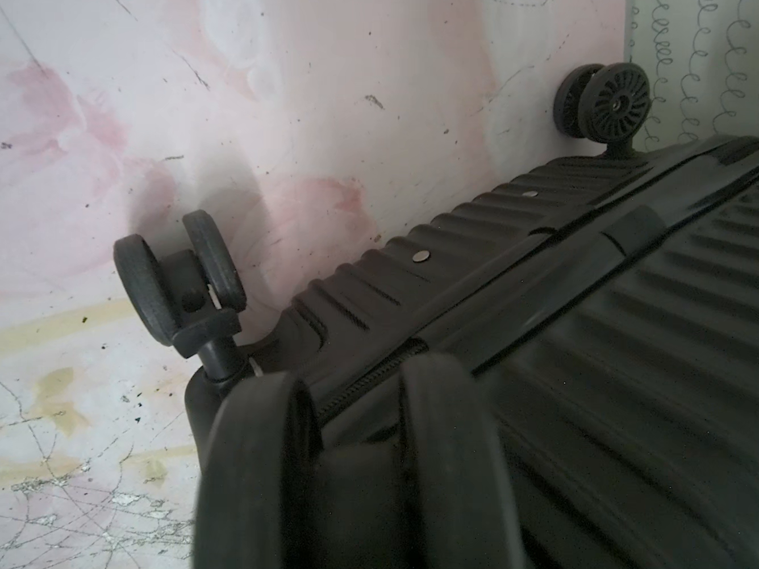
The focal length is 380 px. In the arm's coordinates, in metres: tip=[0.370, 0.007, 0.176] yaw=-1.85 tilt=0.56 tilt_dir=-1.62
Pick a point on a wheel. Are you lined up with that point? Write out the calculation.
Wheel: pixel (208, 243)
Where the gripper would land: (242, 314)
Gap right in the image: about -0.008 m
Gap up in the image: about 0.032 m
Image right, in the arm's axes = (cos(yaw), sin(yaw)) = (cos(-1.85), sin(-1.85)) = (-0.276, -0.961)
Image up, in the arm's axes = (-sin(yaw), cos(yaw)) = (0.961, -0.276)
Move = gap right * image right + gap up * image up = -0.008 * (-0.276, -0.961) + 0.032 * (0.961, -0.276) = (0.033, -0.001) m
Goal = tip + move = (0.370, 0.007) + (0.033, -0.001) = (0.403, 0.006) m
Distance to move = sqrt(0.033^2 + (-0.001)^2) = 0.033 m
Lined up (within 0.02 m)? 0.033 >= 0.02, so no
